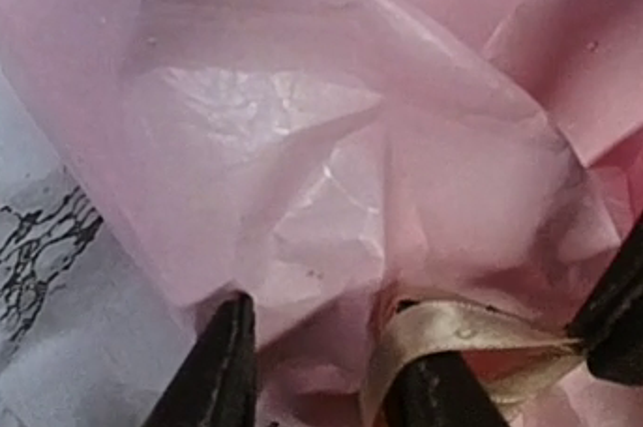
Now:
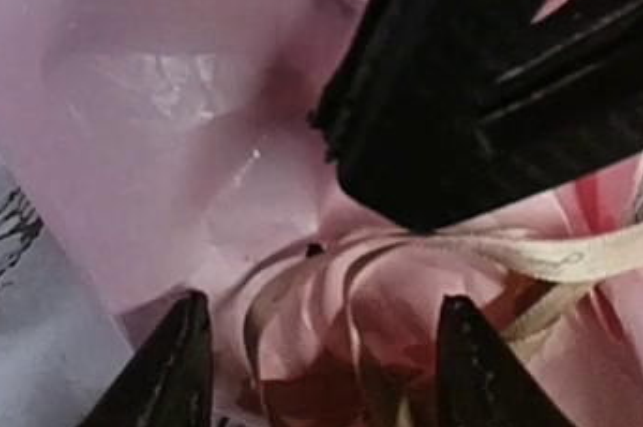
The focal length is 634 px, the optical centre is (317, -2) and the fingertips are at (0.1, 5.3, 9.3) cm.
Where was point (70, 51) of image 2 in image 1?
[146, 64]
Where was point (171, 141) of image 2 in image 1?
[244, 156]
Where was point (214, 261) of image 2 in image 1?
[280, 275]
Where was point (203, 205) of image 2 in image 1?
[272, 219]
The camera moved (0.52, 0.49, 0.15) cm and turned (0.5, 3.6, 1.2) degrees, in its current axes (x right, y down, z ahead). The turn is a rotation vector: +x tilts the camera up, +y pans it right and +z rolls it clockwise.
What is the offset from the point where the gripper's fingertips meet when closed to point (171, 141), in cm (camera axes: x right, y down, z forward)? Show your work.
In image 1: (244, 156)
Lens distortion: too large to triangulate
Estimated depth ≈ 9.1 cm
Right of the camera = (x − centre x) × depth / focal length = (171 − 317) × 9.1 / 634 = -2.1 cm
Down from the camera = (y − centre y) × depth / focal length = (141 − (-2)) × 9.1 / 634 = 2.1 cm
Offset = (right, down, depth) − fingertips = (-2.1, 2.1, 9.1) − (0.1, 5.3, 9.3) = (-2.2, -3.2, -0.2) cm
Is that point where the fingertips would close? no
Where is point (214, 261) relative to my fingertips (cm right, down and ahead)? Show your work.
In image 1: (280, 275)
Lens distortion: too large to triangulate
Estimated depth ≈ 9.2 cm
Right of the camera ≈ -1.6 cm
Down from the camera ≈ 4.1 cm
Offset = (right, down, depth) − fingertips = (-1.6, 4.1, 9.2) − (0.1, 5.3, 9.3) = (-1.7, -1.2, -0.1) cm
Is that point where the fingertips would close? maybe
